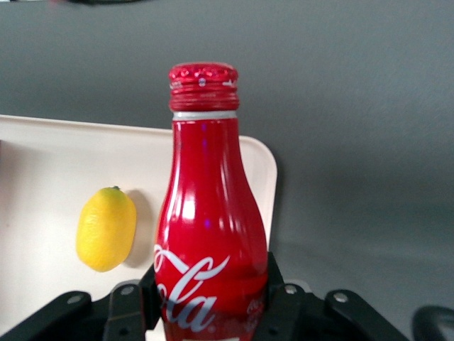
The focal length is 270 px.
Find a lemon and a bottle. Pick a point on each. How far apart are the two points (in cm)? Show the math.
Lemon: pixel (106, 229), depth ~ 24.0 cm
Bottle: pixel (211, 256), depth ~ 9.7 cm
Difference in the image plane ~ 10.4 cm
Depth difference = 24.0 - 9.7 = 14.3 cm
Straight-line distance = sqrt(difference in the image plane**2 + depth difference**2) = sqrt(10.4**2 + 14.3**2) = 17.7 cm
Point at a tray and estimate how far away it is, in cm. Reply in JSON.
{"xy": [55, 163], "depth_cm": 31.0}
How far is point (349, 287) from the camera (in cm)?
25.5
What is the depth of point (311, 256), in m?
0.262
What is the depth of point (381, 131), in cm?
25.5
